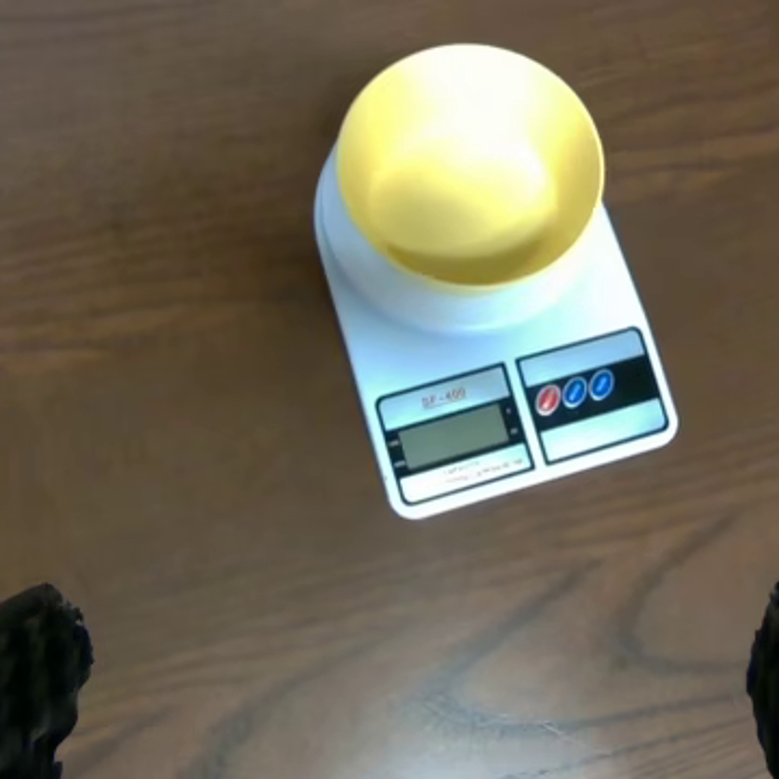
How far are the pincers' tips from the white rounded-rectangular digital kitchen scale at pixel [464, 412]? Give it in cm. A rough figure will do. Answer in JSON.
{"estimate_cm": 26}
